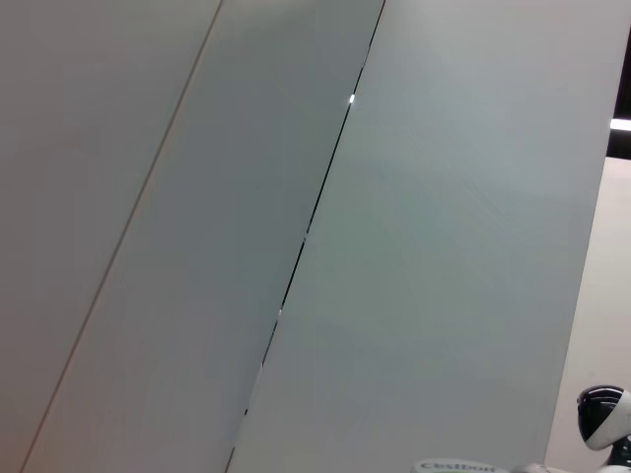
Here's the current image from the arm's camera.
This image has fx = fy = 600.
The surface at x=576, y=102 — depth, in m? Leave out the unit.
0.894
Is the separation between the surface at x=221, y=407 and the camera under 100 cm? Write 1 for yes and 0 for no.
1
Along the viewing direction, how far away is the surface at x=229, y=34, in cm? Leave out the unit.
63.5
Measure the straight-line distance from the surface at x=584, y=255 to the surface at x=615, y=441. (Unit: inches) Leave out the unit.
54.2
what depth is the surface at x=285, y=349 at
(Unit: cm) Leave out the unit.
88.2
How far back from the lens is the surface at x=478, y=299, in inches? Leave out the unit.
32.9
